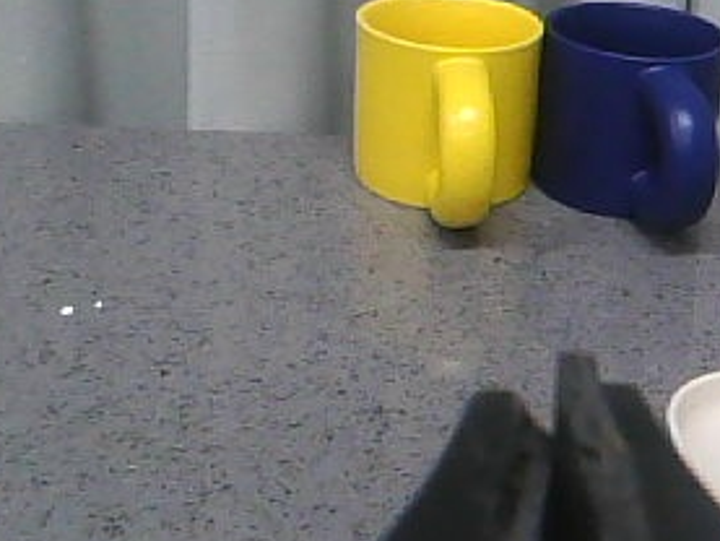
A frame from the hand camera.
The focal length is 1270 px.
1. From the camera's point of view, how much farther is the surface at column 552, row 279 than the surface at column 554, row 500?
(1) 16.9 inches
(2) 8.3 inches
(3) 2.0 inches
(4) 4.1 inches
(1)
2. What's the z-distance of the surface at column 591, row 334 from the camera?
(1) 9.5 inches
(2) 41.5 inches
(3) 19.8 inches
(3)
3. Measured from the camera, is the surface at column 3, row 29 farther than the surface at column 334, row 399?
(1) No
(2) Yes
(2)
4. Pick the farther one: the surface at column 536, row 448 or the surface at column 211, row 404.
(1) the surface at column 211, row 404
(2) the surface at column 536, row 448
(1)
